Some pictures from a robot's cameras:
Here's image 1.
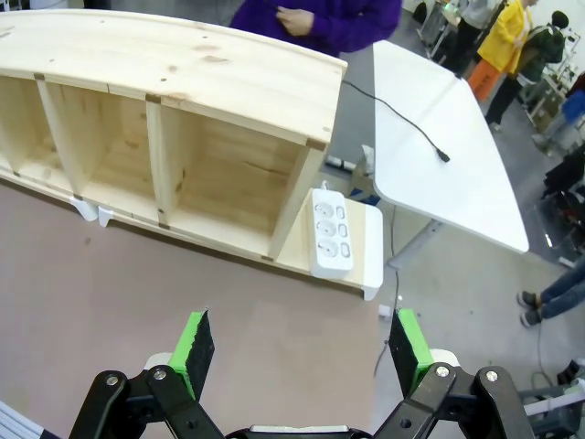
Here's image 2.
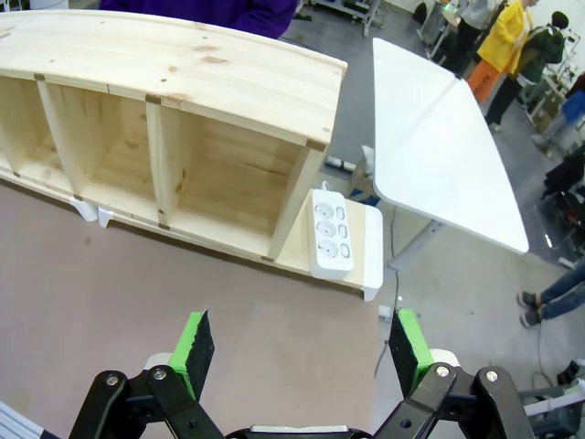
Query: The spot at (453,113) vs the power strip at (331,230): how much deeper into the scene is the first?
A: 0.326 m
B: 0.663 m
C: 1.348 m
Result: B
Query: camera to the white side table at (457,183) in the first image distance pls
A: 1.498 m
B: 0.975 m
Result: B
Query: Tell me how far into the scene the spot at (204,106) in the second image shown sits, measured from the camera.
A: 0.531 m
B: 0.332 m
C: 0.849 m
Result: B
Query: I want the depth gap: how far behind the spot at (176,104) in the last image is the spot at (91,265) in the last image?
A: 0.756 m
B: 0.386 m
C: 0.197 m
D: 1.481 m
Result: C
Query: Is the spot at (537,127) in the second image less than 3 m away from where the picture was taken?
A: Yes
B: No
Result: B
